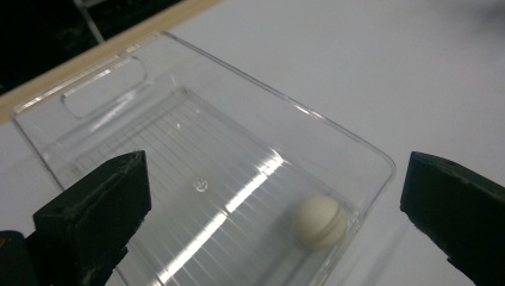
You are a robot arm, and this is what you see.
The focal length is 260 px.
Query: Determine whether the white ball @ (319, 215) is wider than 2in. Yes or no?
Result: No.
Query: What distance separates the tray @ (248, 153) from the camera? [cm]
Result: 27.0cm.
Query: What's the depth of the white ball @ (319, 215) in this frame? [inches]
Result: 7.2in.
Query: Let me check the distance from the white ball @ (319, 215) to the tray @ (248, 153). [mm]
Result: 109mm.
